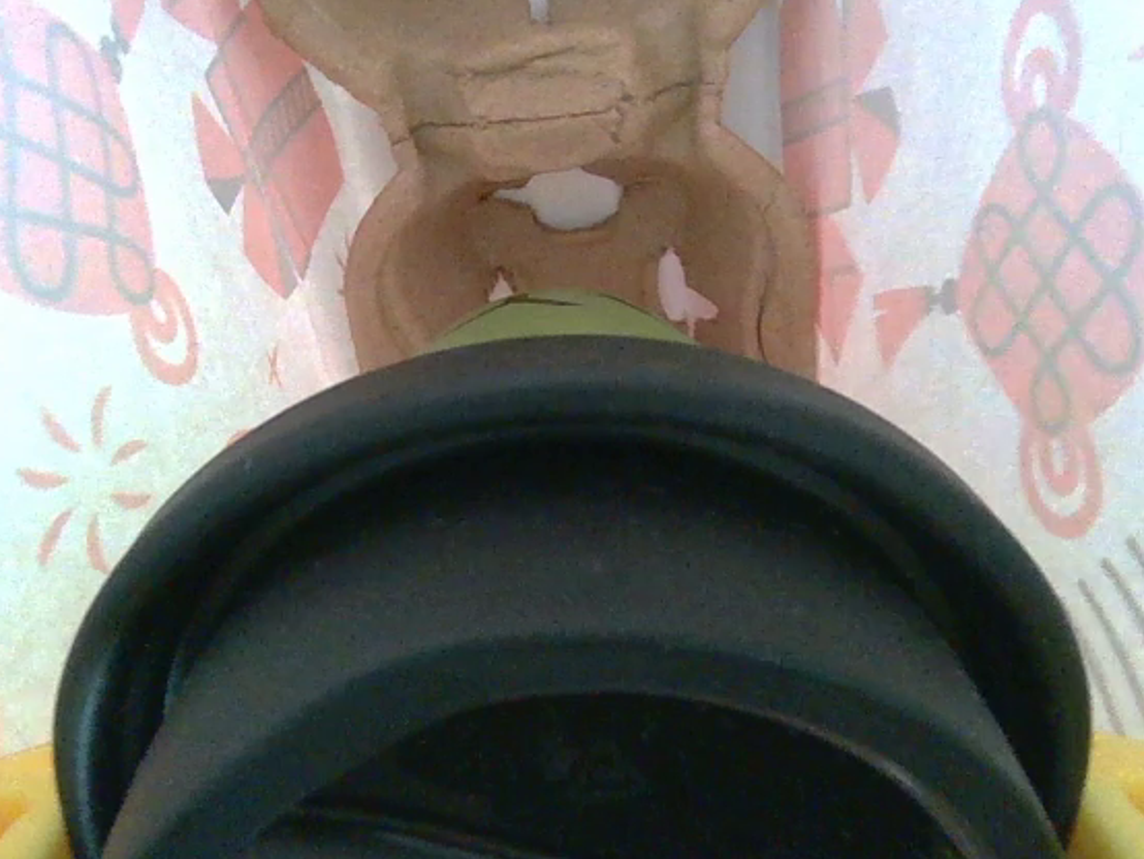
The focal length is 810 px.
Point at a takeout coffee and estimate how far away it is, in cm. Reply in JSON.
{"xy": [577, 626], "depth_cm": 4.8}
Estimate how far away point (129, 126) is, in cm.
20.5
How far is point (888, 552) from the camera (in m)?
0.066
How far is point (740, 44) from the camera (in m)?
0.193
